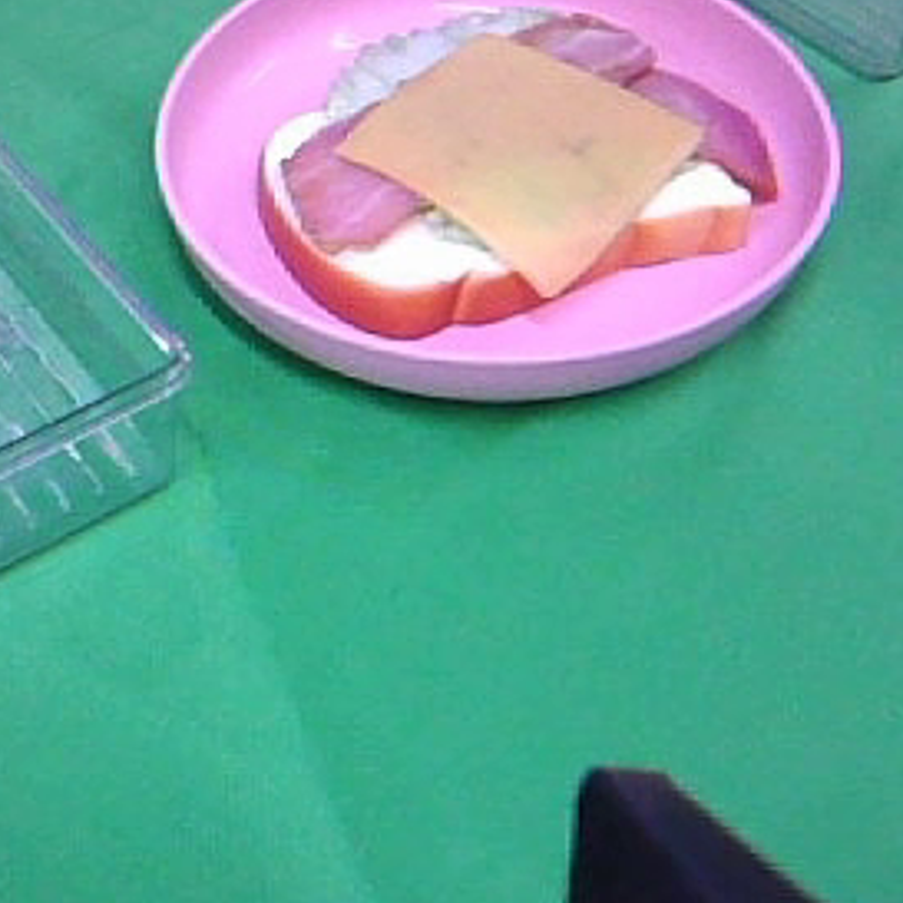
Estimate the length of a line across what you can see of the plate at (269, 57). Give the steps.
Actual span ≈ 21.0 cm
Opposite edges: (157, 165), (838, 165)
Apparent span = 838 - 157 = 681 px
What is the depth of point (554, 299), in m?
0.502
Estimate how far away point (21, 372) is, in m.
0.497
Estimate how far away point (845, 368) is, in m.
0.483
